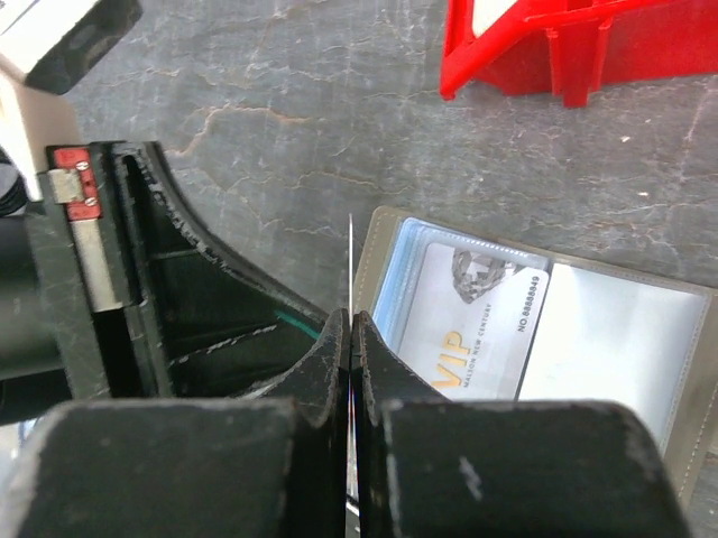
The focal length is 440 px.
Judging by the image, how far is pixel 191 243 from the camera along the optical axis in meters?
0.155

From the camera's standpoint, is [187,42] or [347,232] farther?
[187,42]

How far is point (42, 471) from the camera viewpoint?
0.102 feet

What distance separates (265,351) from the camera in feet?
0.600

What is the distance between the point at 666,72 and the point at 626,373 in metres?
0.128

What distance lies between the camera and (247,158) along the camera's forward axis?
0.932 ft

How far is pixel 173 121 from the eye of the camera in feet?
1.037

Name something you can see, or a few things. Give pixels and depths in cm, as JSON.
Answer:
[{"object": "tabletop", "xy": [258, 124], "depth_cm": 28.2}, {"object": "card holder", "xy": [611, 336], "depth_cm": 19.1}, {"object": "VIP card", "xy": [477, 325], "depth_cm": 21.5}, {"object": "white card", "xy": [350, 252], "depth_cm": 24.7}, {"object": "red bin", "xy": [539, 45], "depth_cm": 15.5}]

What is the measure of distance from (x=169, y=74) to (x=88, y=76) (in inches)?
3.90

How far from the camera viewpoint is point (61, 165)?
12.5 centimetres

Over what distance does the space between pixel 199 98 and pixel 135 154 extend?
0.194 m

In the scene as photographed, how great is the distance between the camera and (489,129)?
21.9 centimetres

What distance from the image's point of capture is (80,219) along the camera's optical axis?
0.418ft

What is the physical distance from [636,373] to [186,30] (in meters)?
0.352

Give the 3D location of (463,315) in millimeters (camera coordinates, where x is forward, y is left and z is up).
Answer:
(218, -53, -22)

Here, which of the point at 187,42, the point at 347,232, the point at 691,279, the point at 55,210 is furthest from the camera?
the point at 187,42

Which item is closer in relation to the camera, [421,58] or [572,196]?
[572,196]

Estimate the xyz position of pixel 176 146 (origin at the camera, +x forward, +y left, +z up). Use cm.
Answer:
(31.3, 12.9, 8.9)
